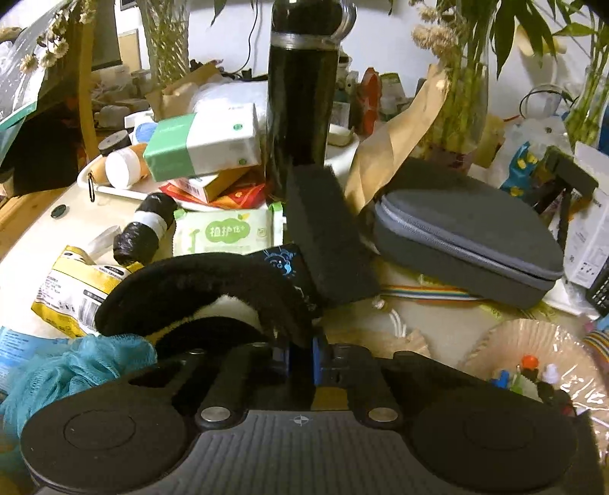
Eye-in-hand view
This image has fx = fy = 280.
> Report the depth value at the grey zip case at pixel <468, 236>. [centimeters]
20.9 centimeters
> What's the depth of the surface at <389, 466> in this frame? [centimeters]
4.0 centimeters
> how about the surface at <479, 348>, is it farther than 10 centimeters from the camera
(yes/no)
yes
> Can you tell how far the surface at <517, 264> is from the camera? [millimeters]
194 millimeters
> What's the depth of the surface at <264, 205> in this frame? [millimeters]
337 millimeters
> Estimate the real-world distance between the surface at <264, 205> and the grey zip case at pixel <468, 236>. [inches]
9.0 inches
